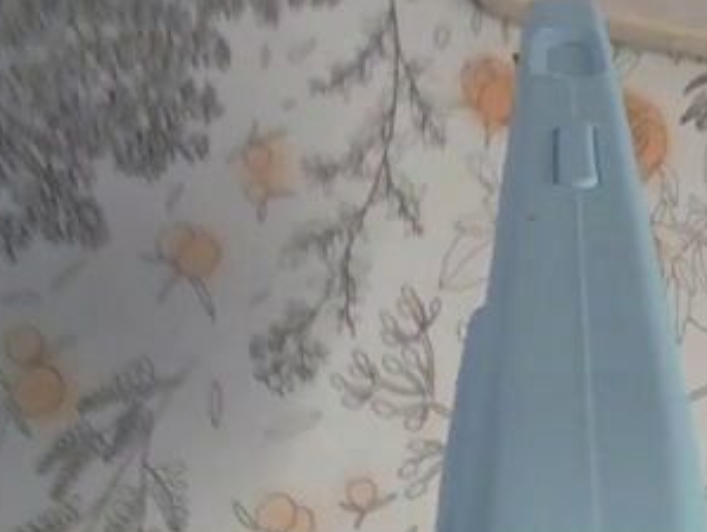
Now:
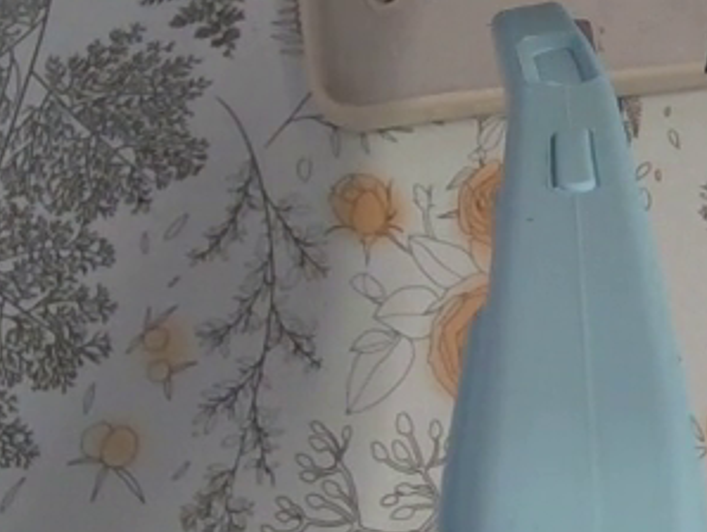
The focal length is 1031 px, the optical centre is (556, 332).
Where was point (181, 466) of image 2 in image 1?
[260, 293]
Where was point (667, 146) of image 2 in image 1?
out of view
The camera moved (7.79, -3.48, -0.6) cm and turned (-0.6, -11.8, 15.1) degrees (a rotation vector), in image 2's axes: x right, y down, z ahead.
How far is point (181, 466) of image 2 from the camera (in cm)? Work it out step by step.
In image 1: (260, 293)
Lens distortion: small
With the camera's turn undone = (260, 293) rotated by (0.6, 11.8, -15.1) degrees = (476, 332)
Parallax in x = 476 - 181 = 295 px
Pixels from centre = 476 - 556 = -80 px
Depth = (focal length · move right - pixels from centre · move ahead) / parallax = (1031 · 7.79 - (-80) · (-0.6)) / 295 = (8031.49 - 48) / 295 = 7983.49 / 295 = 27.1 cm
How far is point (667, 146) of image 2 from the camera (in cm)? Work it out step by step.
In image 1: out of view, so can't triangulate
Depth ≈ 30.1 cm
